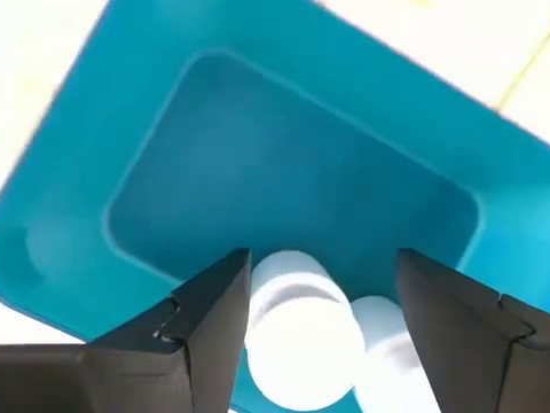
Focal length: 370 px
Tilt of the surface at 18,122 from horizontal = 0°
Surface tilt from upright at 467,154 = 3°
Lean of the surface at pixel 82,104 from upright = 1°
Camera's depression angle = 86°
